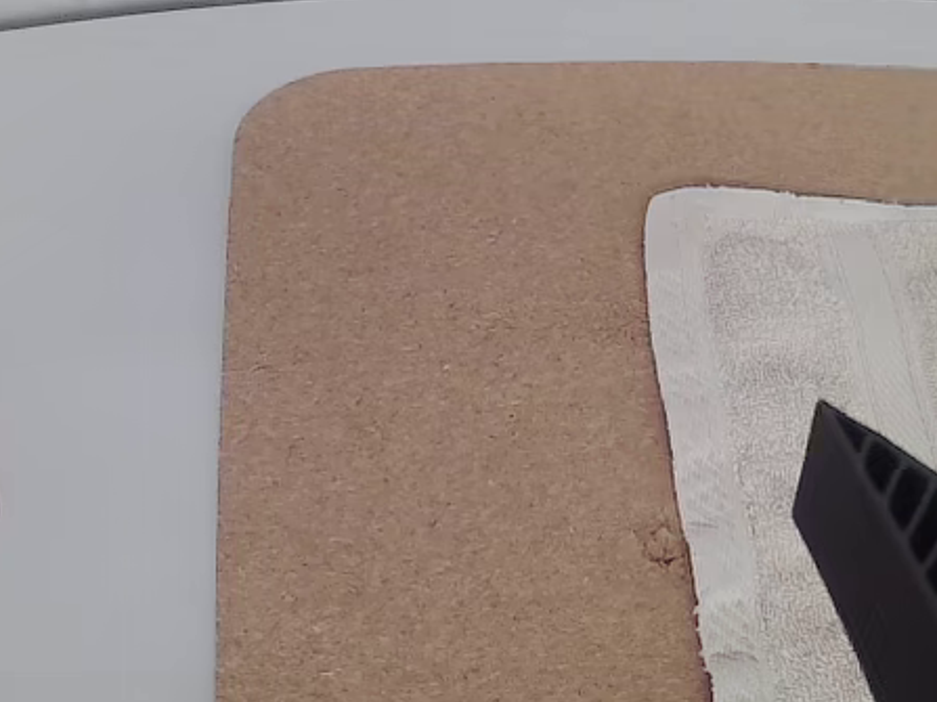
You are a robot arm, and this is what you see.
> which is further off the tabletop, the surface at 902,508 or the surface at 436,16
The surface at 902,508 is higher.
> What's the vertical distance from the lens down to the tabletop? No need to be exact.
The camera is at 29 cm.
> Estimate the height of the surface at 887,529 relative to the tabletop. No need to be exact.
Its height is 19 cm.
